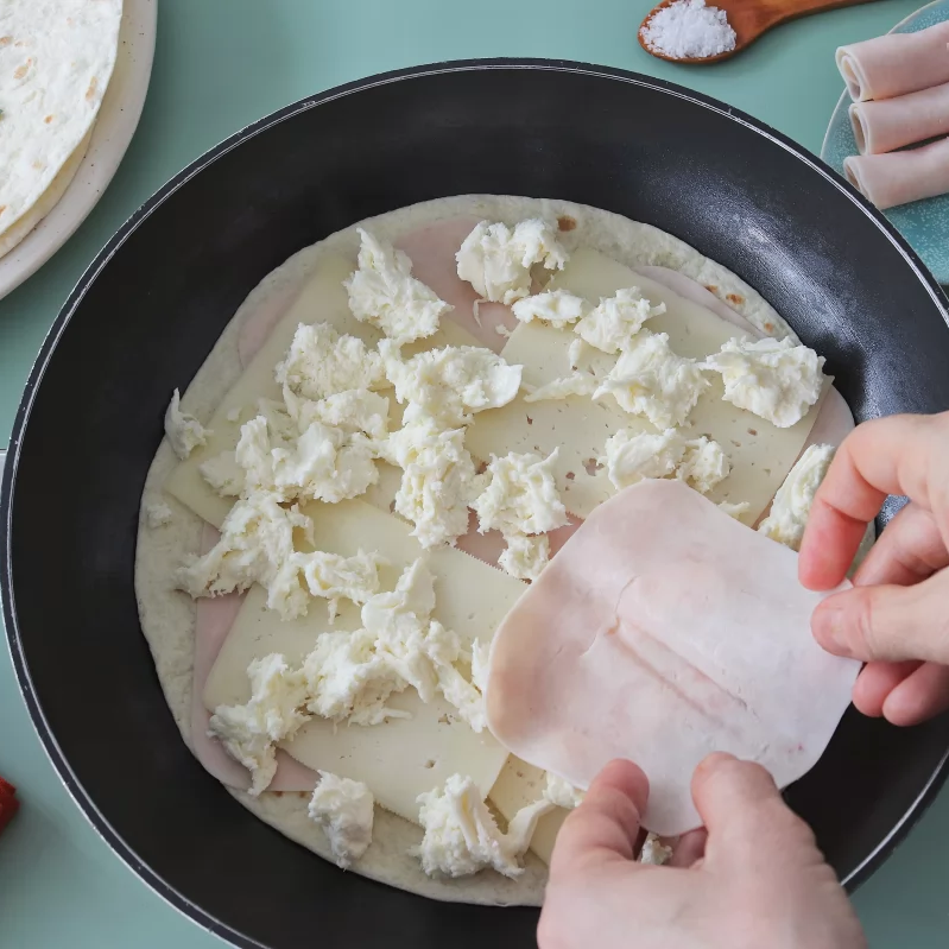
- How wide does the flour tortilla at [187, 526] measure? I need it in millimeters. A rough figure will do.
- 197 mm
- Does the pink ham piece at [664, 651] measure less than 70 mm from side to side? (yes/no)
- no
- how wide the crumbled cream cheese at [470, 833] is? I need it in millimeters. A rough figure will do.
- 31 mm
- I'm about to grab the yellow cheese slice at [606, 419]. How wide is it? I need it in millimeters. A rough figure will do.
- 95 mm
